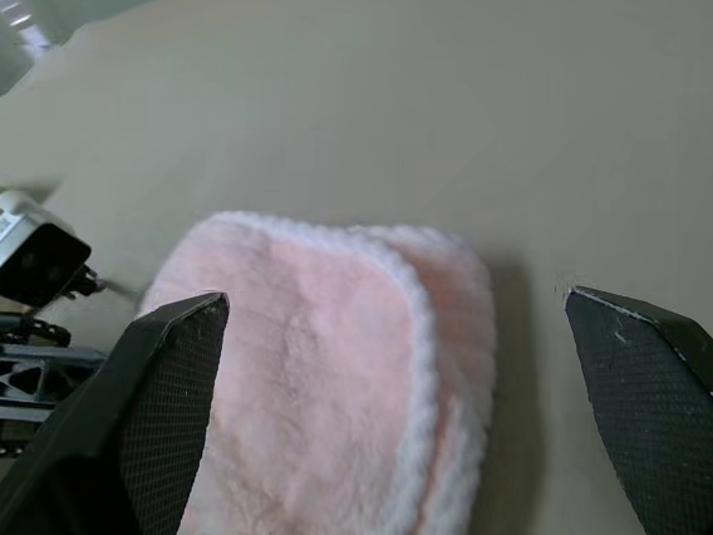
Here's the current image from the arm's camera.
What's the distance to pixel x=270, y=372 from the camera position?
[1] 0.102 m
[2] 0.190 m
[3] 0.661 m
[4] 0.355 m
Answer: [2] 0.190 m
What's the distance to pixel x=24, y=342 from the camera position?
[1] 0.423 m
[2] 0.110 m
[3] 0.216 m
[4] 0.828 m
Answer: [3] 0.216 m
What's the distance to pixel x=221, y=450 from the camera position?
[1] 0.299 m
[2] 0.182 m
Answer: [2] 0.182 m
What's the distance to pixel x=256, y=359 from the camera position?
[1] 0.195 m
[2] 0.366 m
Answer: [1] 0.195 m
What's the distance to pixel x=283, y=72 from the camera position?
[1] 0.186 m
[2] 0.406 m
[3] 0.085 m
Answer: [2] 0.406 m
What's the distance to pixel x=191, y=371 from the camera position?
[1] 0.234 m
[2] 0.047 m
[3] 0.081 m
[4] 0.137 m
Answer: [3] 0.081 m
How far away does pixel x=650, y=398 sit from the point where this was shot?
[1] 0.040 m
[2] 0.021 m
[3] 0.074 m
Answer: [3] 0.074 m
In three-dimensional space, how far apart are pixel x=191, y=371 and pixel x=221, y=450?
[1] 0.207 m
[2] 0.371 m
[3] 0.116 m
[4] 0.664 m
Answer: [3] 0.116 m
